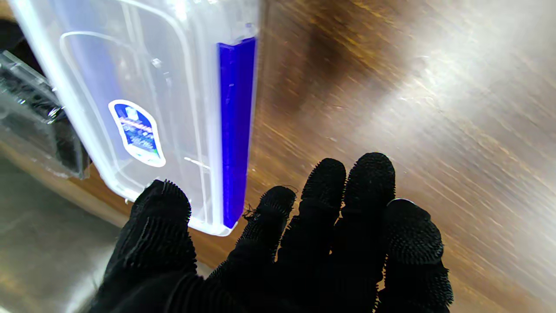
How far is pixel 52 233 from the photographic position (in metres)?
0.425

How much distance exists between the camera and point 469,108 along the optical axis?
14.7 centimetres

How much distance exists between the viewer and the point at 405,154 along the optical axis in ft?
0.596

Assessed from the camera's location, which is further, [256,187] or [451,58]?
[256,187]

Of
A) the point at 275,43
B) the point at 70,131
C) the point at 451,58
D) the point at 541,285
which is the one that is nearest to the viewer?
the point at 451,58

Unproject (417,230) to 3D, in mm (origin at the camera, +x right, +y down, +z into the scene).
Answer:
(54, 24, 88)

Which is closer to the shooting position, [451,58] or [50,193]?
[451,58]

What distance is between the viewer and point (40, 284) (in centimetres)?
37.8

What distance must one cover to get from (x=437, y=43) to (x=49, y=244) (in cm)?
59.9

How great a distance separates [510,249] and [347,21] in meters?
0.237

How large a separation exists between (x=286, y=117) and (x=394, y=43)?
90 mm

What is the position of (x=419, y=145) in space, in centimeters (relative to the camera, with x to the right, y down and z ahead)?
(10.8, -1.5, 17.3)

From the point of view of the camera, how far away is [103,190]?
0.437 meters

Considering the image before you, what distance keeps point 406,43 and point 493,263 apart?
0.741ft

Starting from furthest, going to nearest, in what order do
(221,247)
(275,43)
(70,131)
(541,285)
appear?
(221,247)
(70,131)
(541,285)
(275,43)

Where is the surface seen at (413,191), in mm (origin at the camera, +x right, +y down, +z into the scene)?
(120, 21, 200)

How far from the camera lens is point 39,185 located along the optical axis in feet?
1.509

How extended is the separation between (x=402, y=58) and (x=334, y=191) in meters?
0.093

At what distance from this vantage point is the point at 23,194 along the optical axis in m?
0.438

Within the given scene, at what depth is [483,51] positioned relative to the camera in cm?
12.7

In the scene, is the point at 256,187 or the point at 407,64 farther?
the point at 256,187

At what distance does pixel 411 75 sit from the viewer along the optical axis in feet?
0.480
